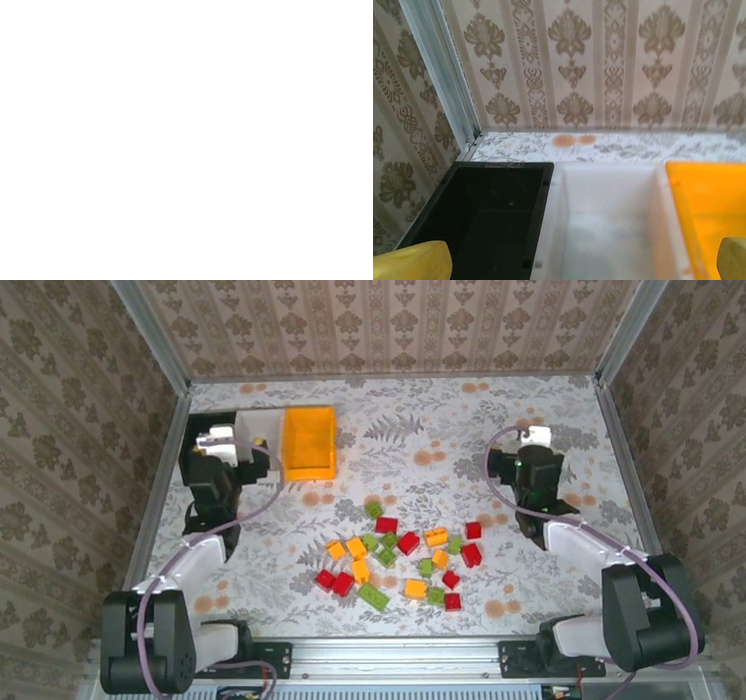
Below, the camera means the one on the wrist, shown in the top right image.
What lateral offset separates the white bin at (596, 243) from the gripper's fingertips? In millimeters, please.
Right by 19 mm
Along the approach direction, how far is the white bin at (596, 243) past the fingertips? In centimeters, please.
About 16 cm
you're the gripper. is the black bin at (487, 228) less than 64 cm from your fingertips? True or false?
True
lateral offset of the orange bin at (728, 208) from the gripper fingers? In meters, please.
Right by 0.18 m
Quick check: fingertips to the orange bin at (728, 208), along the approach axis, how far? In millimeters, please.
About 188 mm
